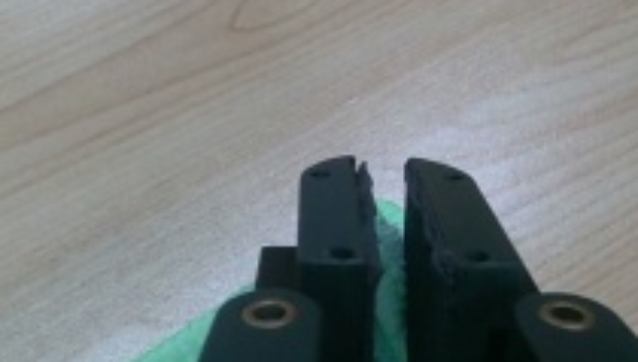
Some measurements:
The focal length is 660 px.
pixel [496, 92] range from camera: 16.4 centimetres
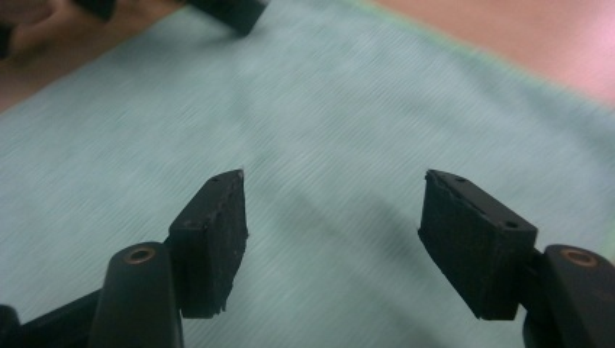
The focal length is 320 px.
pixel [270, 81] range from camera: 17.0 centimetres
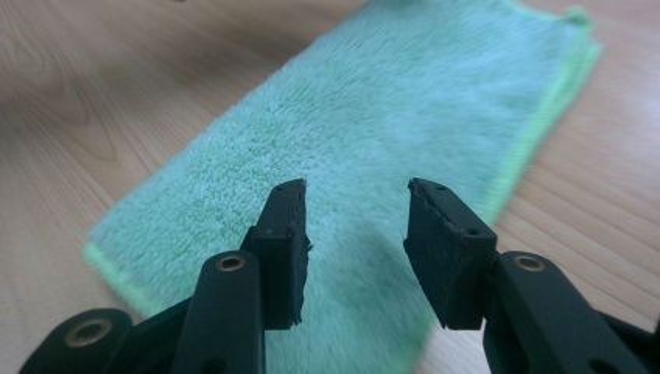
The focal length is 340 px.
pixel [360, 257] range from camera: 10.7 centimetres
